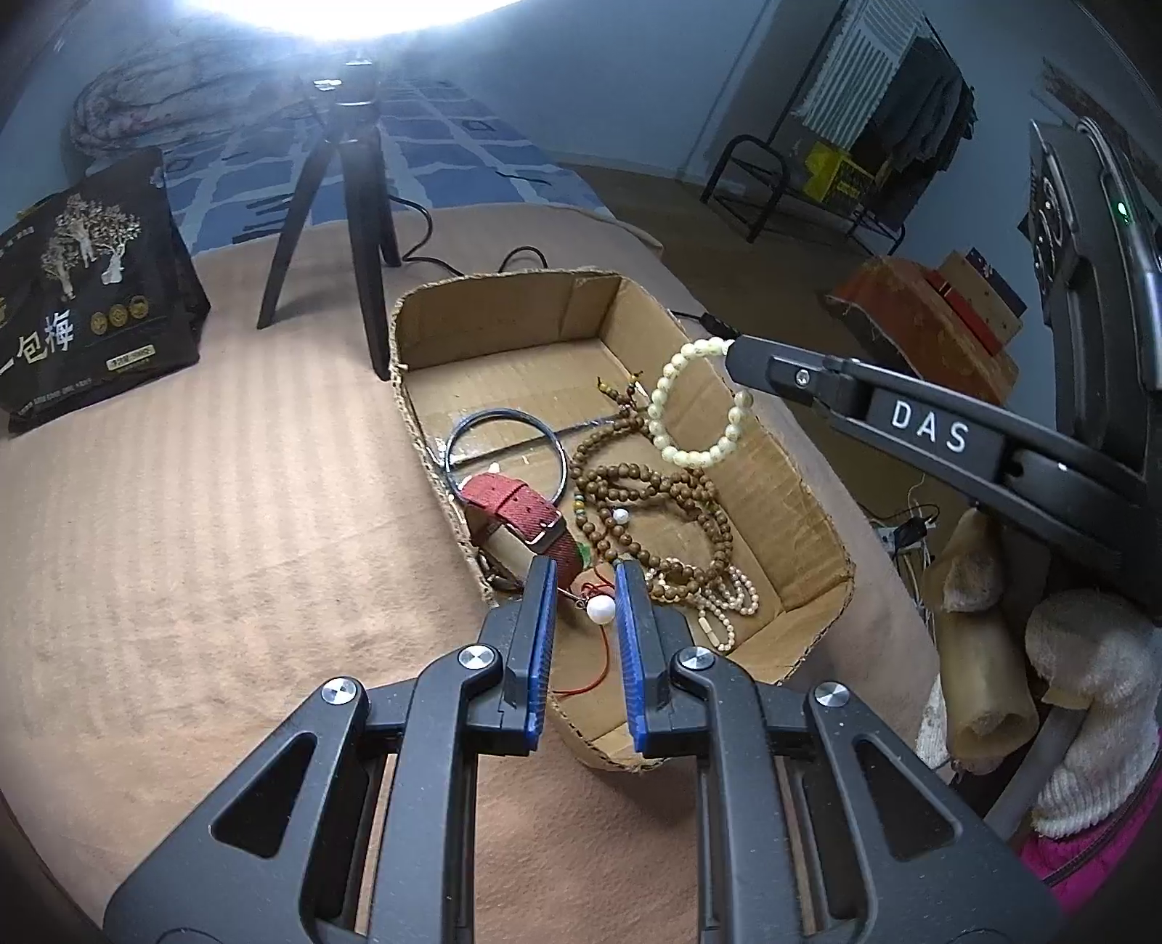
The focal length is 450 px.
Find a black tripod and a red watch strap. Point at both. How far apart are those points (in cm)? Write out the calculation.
Black tripod: pixel (353, 132), depth ≈ 17.9 cm
Red watch strap: pixel (506, 499), depth ≈ 18.0 cm
Gap across the image ≈ 22.5 cm
Depth gap = 18.0 − 17.9 = 0.1 cm
Straight-line distance = √(gap across the image² + depth gap²) = √(22.5² + 0.1²) = 22.5 cm
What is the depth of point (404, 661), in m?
0.181
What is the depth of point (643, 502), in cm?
26.4
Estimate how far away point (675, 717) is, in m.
0.068
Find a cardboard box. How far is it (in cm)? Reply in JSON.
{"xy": [530, 342], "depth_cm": 31.1}
